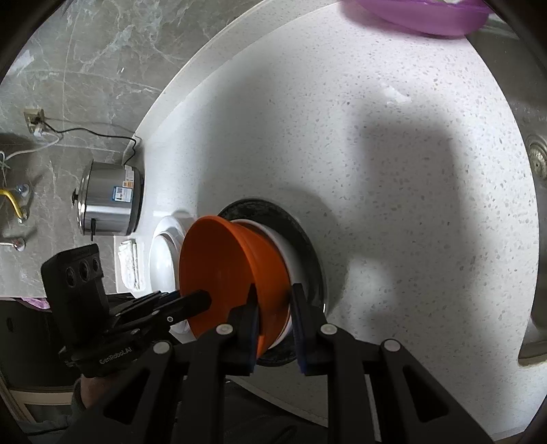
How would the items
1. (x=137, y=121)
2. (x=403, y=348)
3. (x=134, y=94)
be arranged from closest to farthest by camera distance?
(x=403, y=348), (x=134, y=94), (x=137, y=121)

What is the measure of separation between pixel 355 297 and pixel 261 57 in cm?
36.5

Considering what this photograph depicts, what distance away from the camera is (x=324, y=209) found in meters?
0.191

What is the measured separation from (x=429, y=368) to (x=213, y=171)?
1.193 ft

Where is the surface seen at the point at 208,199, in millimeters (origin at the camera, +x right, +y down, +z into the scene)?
(-100, -57, 312)

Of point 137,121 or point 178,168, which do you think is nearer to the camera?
point 178,168

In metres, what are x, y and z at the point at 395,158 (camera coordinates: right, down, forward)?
(0.102, -0.065, 0.147)

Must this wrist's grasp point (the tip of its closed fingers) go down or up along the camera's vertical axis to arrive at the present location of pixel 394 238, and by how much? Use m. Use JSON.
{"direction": "up", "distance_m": 0.035}

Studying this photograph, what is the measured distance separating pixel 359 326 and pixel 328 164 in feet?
0.499

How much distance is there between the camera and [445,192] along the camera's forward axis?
0.121 m

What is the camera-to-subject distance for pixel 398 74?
0.437ft

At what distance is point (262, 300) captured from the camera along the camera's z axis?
104mm

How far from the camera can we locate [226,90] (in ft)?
0.990

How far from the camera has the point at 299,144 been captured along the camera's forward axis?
0.208 meters

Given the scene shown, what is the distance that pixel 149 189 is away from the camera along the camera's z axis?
52.5cm

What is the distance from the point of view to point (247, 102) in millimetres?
264

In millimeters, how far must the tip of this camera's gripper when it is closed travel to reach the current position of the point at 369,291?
87

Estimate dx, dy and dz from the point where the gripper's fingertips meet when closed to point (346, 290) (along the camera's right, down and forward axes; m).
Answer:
(0.063, 0.012, 0.046)

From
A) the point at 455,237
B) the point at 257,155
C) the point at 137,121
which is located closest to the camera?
the point at 455,237

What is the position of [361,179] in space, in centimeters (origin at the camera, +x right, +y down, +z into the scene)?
(7.6, -4.9, 16.8)

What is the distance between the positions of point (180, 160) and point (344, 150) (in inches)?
13.56

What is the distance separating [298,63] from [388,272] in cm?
27.1

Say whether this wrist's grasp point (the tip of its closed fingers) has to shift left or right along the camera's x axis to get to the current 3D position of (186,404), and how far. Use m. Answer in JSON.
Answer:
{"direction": "left", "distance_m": 0.025}

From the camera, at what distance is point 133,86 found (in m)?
0.333

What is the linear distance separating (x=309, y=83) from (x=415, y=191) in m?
0.172

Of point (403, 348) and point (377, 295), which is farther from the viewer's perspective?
point (377, 295)

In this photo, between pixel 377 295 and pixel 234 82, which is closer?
pixel 377 295
